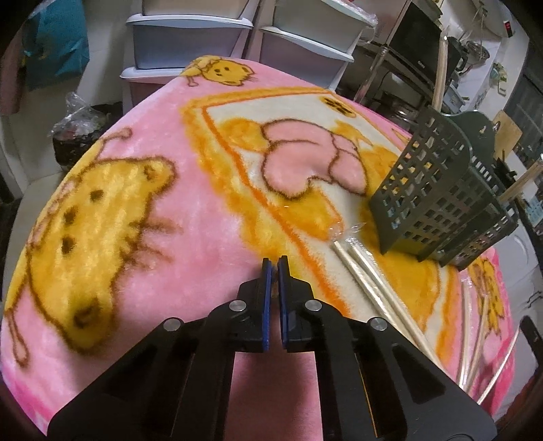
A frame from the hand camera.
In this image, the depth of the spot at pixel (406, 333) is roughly 12cm.
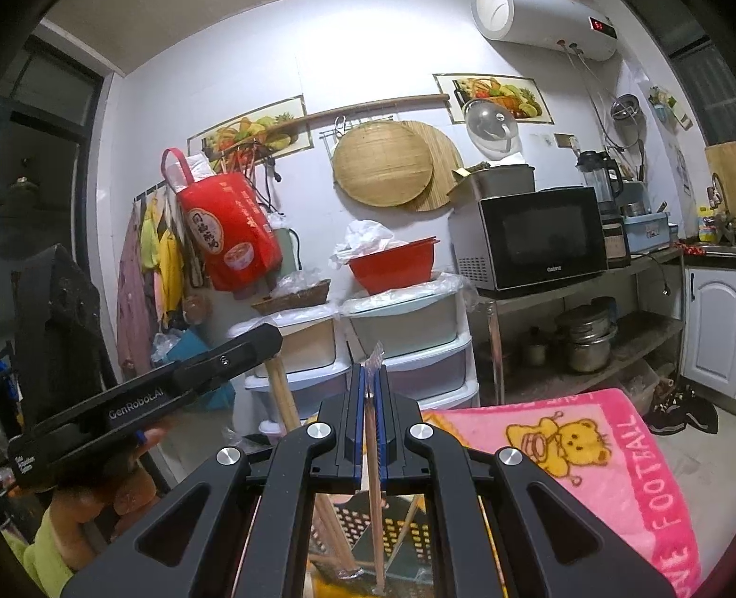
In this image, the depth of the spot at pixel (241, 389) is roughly 114cm.
